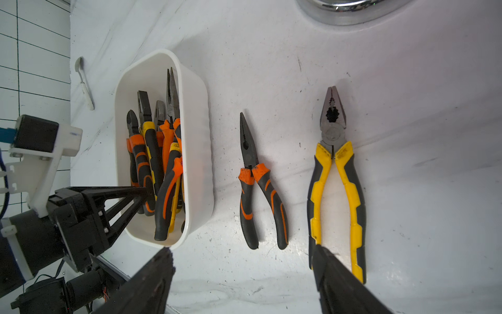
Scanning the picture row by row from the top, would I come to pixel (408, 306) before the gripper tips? no
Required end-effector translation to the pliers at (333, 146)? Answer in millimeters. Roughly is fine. right: 88 / up: 19 / forward: 98
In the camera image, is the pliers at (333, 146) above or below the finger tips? above
